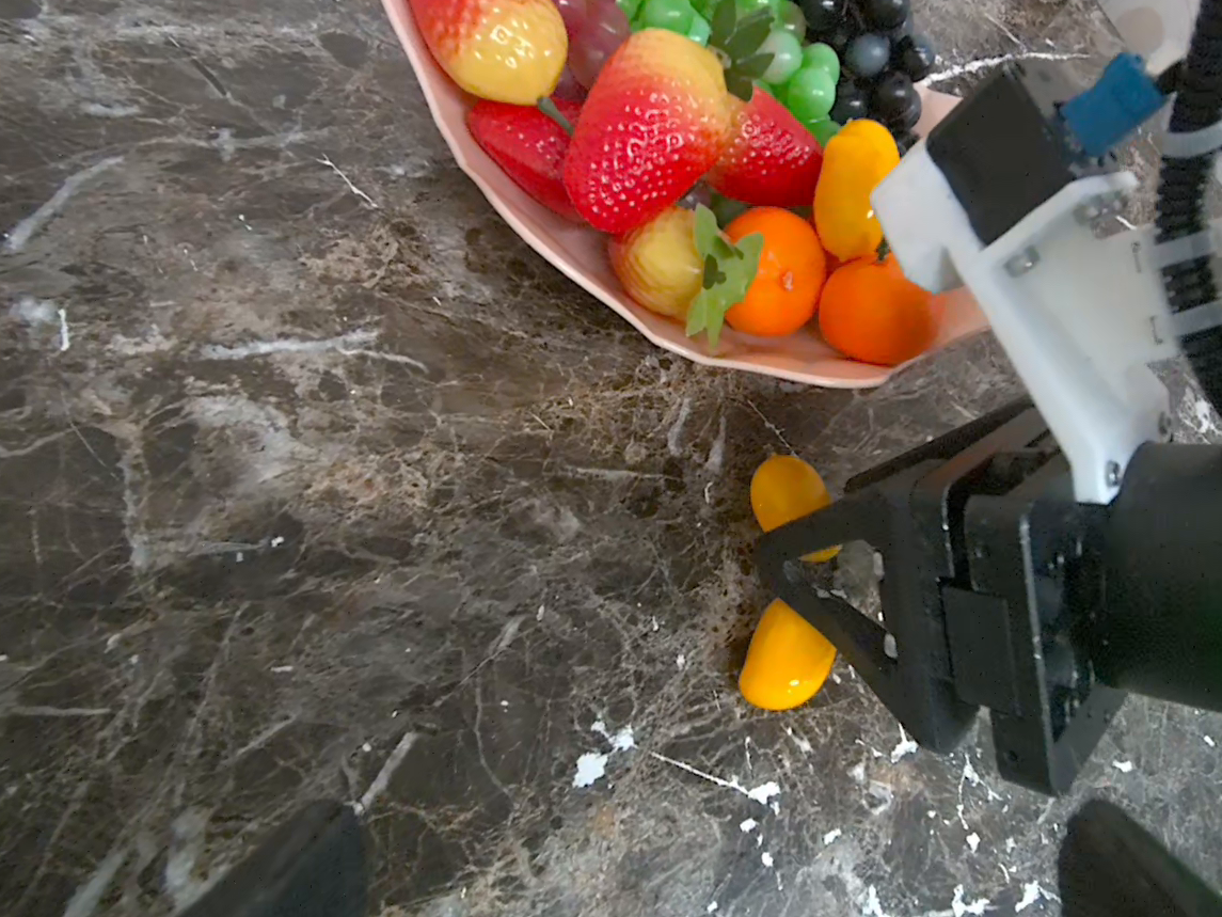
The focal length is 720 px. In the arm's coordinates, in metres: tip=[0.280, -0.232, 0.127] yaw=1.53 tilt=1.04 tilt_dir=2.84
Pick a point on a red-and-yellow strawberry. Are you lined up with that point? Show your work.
Red-and-yellow strawberry: pixel (771, 158)
Where the gripper would land if it went straight down: (518, 867)
Gap right in the picture ≈ 0.048 m
Gap up in the picture ≈ 0.198 m
Picture right, in the arm's axes = (cos(yaw), sin(yaw)) = (cos(1.53), sin(1.53)) = (0.041, 0.999)
Picture up, in the arm's axes = (-sin(yaw), cos(yaw)) = (-0.999, 0.041)
Move = gap right · picture right + gap up · picture up = 0.048 · (0.041, 0.999) + 0.198 · (-0.999, 0.041) = (-0.196, 0.056) m
New position = tip + move = (0.280, -0.232) + (-0.196, 0.056) = (0.084, -0.176) m
Length of the move = √((-0.196)² + 0.056²) = 0.204 m
Lined up (within 0.02 m)? 0.204 ≥ 0.02, so no
